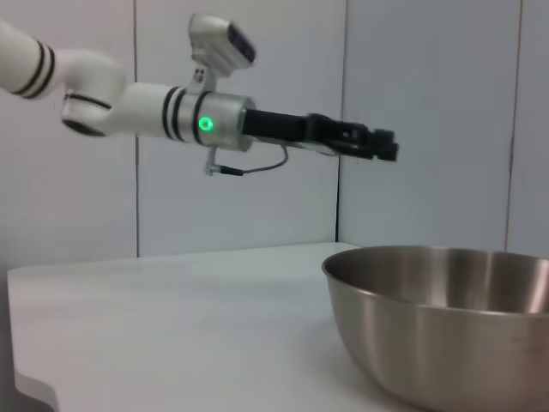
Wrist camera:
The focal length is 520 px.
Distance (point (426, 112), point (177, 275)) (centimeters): 46
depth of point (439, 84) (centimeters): 79
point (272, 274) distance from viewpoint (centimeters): 76
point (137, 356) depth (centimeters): 46
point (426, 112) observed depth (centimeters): 82
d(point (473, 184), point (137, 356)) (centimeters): 52
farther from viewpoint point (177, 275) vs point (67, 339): point (177, 275)
